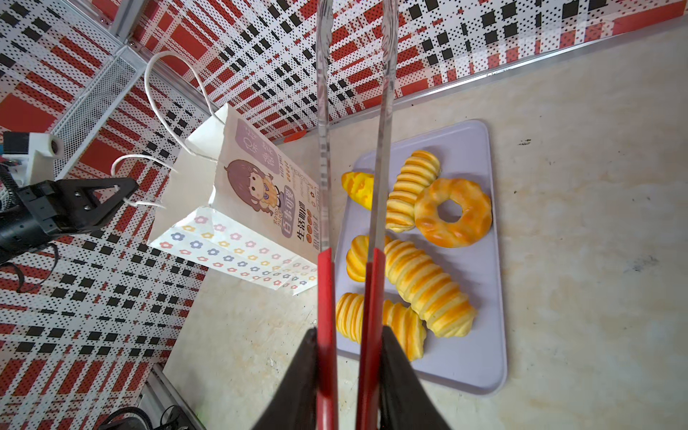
**Question:** Give three numbers, x, y, z, in centimetres: the position of the small ridged roll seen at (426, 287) relative to the camera, with axes x right, y down, z forward.
**Answer:** 9.8, 9.1, 30.3

**Question:** Please provide the camera-relative position of the croissant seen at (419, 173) as an (x, y, z) triple in centimetres, using the convention x right, y down, z forward.
**Answer:** 11.8, -5.6, 40.1

